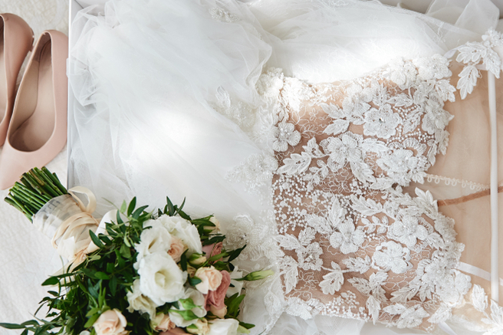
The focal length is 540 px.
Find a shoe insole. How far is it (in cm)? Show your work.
Location: (38, 109)
Edge pixels: (27, 151), (47, 42)
Size in the image = √((47 − 27)² + (151 − 42)²) = 111 px
Physical size ≈ 16.8 cm
Depth = focal length × physical size ÷ size in the image = 540 × 16.8 ÷ 111 = 81.7 cm
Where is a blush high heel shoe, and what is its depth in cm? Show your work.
Location: (37, 110)
Edge pixels: (8, 187), (59, 32)
Size in the image = √((59 − 8)² + (187 − 32)²) = 163 px
Physical size ≈ 24.3 cm
Depth = focal length × physical size ÷ size in the image = 540 × 24.3 ÷ 163 = 80.5 cm
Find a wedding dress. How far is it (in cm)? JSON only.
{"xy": [346, 162], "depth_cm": 65.5}
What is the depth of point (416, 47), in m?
0.696
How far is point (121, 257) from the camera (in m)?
0.498
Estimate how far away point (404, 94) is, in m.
0.655
